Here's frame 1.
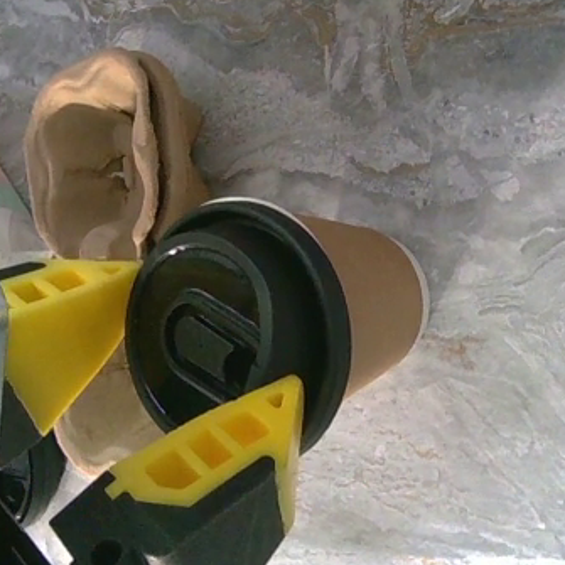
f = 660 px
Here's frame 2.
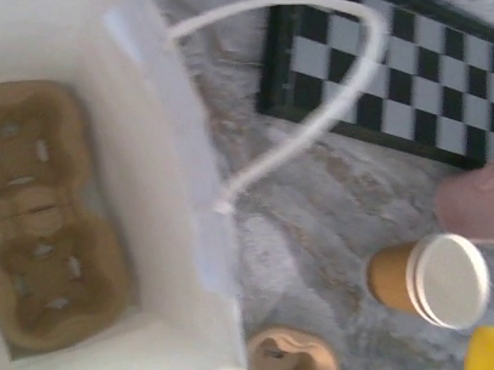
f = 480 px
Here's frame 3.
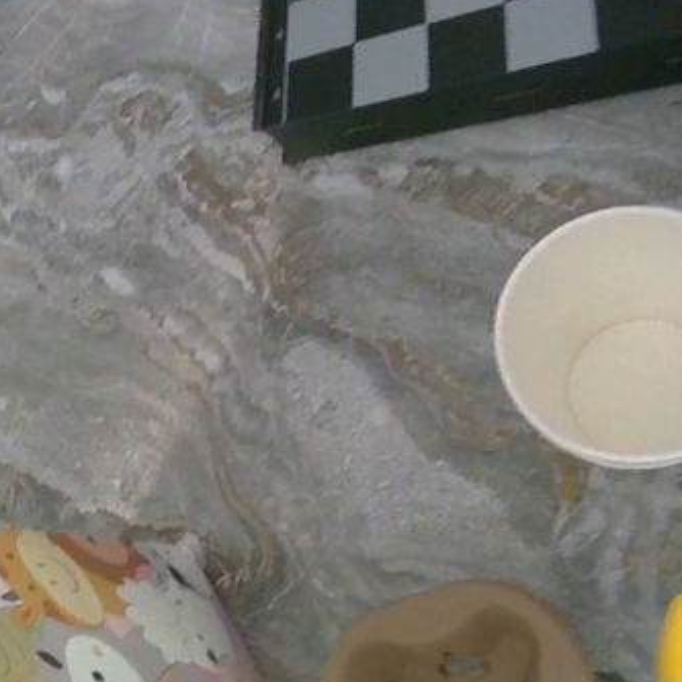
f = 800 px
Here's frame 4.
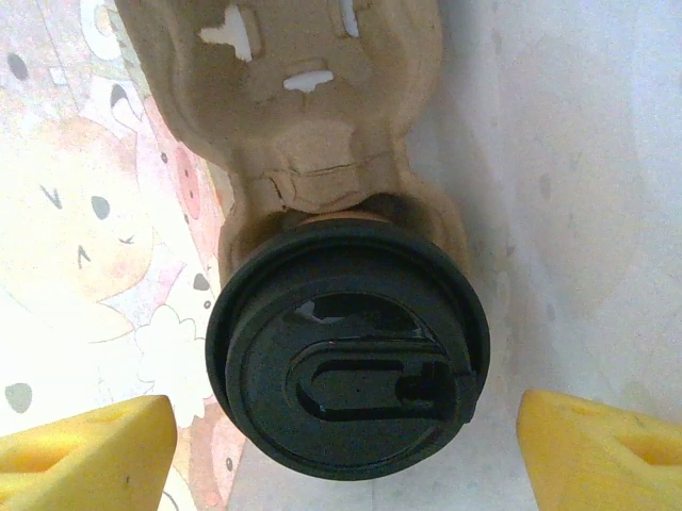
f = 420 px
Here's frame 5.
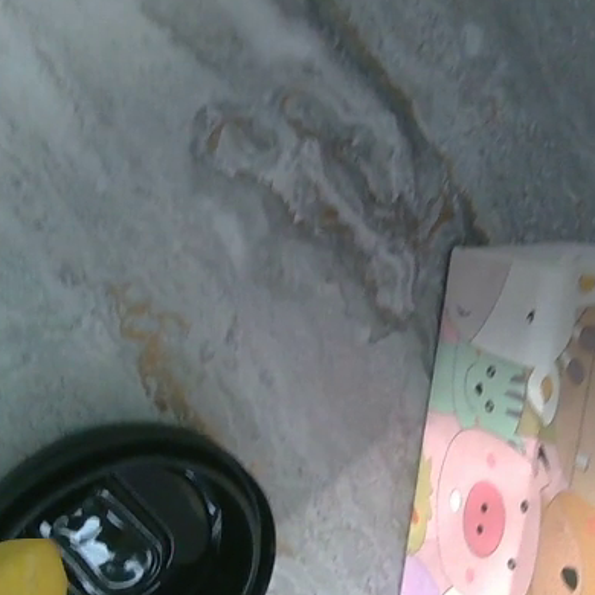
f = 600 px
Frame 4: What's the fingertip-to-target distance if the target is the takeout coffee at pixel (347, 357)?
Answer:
2.1 centimetres
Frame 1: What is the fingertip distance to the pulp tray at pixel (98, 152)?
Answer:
31.4 centimetres
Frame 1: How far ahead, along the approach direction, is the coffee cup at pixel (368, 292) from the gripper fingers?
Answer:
12.6 centimetres
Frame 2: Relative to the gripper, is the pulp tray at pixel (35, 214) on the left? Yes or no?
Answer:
Yes
